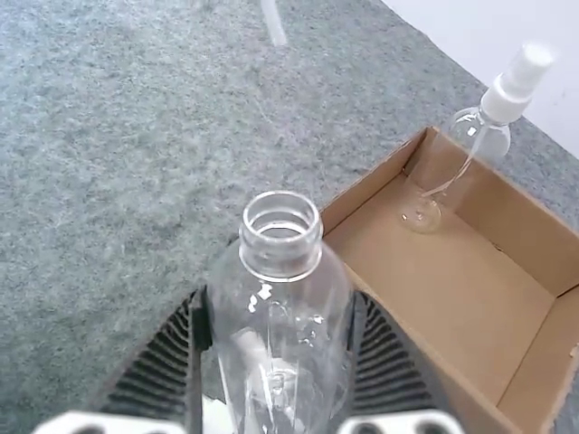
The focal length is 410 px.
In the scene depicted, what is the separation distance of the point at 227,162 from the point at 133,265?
0.422 ft

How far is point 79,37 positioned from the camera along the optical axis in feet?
1.42

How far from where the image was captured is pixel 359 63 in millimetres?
532

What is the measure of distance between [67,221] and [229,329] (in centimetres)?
25.3

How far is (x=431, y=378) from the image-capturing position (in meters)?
0.09

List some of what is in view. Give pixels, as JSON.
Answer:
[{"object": "clear bottle", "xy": [281, 245]}]

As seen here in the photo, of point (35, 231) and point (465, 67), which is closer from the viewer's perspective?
point (35, 231)

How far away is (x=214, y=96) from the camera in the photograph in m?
0.42

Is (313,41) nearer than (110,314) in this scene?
No

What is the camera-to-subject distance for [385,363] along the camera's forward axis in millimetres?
97

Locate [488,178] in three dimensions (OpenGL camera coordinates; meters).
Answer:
(0.174, 0.036, -0.372)

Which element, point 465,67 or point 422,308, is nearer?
point 422,308

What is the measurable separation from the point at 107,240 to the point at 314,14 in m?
0.42

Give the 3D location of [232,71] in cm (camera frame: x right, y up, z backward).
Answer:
(-7.3, 16.1, -45.0)

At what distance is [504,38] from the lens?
496 millimetres

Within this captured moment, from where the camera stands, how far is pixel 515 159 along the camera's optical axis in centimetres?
48.8

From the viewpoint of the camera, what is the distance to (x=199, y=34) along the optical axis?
1.548ft

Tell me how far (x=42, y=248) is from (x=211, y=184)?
13.8 cm
